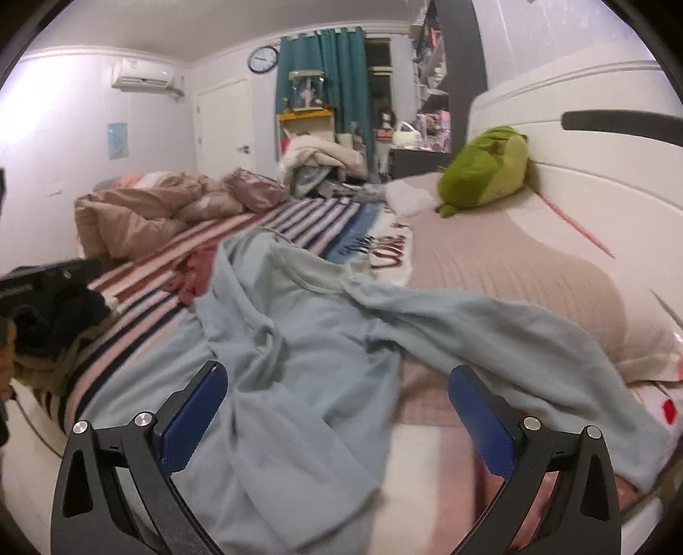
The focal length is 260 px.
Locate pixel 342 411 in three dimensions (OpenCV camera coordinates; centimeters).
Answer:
(0.6, 11.0, 22.2)

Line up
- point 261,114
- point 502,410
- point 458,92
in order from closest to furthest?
point 502,410 < point 458,92 < point 261,114

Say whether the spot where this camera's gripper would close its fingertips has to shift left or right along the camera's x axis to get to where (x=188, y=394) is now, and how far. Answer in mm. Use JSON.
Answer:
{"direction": "left", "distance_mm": 53}

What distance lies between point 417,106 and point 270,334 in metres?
2.970

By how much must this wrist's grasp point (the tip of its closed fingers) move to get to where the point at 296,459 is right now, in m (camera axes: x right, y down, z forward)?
(-0.033, 0.103, 0.054)

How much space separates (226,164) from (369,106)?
1.971 metres

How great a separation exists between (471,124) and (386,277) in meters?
1.217

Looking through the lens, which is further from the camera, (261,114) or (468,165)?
(261,114)

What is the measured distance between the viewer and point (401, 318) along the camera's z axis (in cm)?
27.5

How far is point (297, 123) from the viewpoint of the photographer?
8.225 feet

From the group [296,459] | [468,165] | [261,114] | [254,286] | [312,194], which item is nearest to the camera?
[296,459]

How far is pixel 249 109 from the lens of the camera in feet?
8.566

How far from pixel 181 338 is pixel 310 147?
1.749m

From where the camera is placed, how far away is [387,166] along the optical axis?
167.8cm

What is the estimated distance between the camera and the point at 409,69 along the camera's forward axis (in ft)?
6.929

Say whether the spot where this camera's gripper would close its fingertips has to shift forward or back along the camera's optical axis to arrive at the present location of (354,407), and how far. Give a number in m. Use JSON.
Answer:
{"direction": "forward", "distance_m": 0.094}

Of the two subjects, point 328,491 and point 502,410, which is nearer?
point 502,410

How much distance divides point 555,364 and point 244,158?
3.568 meters

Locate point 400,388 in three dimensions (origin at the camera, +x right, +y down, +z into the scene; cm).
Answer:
(6.1, 9.2, 23.1)

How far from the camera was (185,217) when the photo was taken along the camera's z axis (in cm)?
102.1

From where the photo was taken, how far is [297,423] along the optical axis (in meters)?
0.209

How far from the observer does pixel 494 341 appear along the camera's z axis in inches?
7.79

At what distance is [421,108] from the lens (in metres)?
1.976

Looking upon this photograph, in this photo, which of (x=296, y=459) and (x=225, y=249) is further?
(x=225, y=249)

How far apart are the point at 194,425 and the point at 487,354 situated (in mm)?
217

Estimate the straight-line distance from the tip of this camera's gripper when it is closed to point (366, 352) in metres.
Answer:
0.177

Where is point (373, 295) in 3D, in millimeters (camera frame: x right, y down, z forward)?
(47, 6, 332)
